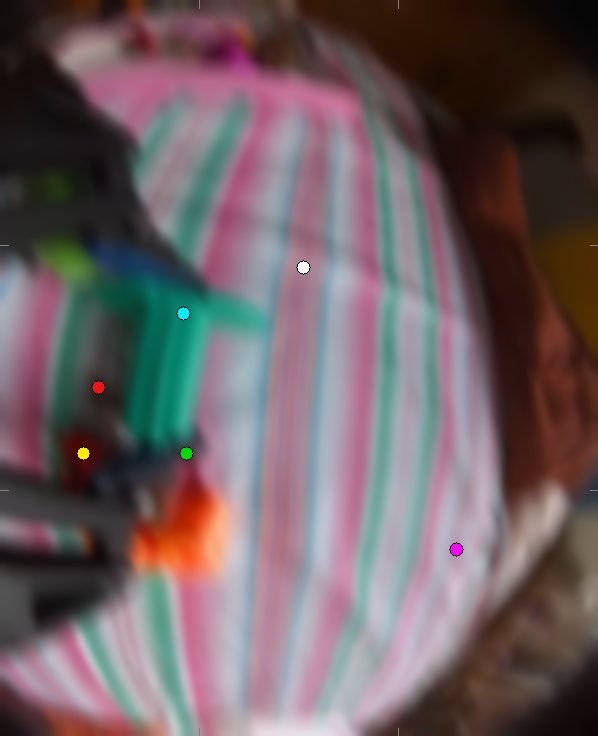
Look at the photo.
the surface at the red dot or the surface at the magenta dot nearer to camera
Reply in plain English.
Measured from the camera, the closer of the surface at the red dot and the surface at the magenta dot is the surface at the red dot.
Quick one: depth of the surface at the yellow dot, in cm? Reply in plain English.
In camera coordinates, the surface at the yellow dot has a depth of 8.9 centimetres.
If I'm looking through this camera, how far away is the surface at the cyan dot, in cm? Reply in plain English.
Looking through the camera, the surface at the cyan dot is about 9.2 centimetres away.
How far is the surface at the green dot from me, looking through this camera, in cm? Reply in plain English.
The range from the camera to the surface at the green dot is 9.7 centimetres.
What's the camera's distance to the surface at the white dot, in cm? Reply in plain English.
In this image, the depth of the surface at the white dot is roughly 15.4 centimetres.
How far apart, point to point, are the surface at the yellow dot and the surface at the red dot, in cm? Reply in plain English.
The surface at the yellow dot and the surface at the red dot sit about 3.2 centimetres from each other.
